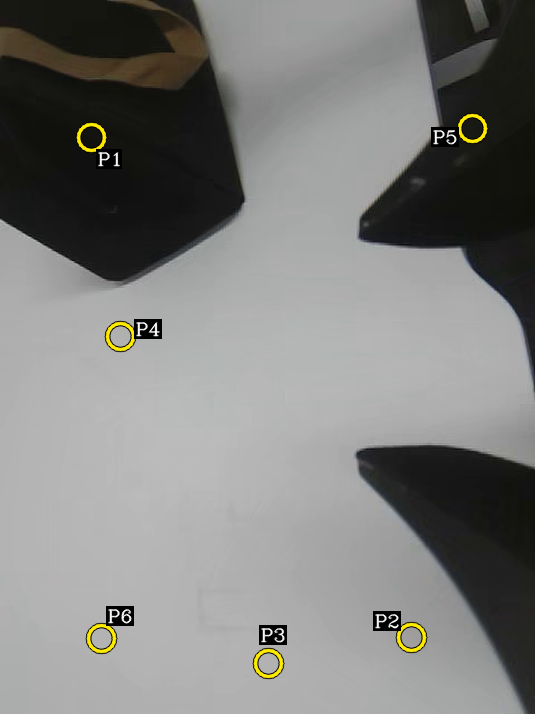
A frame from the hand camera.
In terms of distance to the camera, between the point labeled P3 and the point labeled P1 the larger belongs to the point labeled P3.
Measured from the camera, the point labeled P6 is 44.8 cm away.
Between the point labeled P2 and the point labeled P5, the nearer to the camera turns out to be the point labeled P5.
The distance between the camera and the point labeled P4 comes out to 48.1 cm.
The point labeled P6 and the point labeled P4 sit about 24.9 cm from each other.
